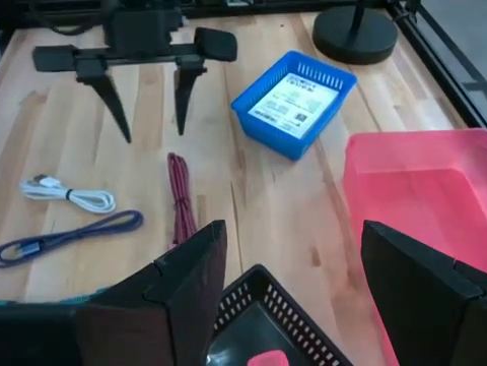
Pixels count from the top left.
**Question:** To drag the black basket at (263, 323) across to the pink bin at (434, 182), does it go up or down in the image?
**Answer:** up

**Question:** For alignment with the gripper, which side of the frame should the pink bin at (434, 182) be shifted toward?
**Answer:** left

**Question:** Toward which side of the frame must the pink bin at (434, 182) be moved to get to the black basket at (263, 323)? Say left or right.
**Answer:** left

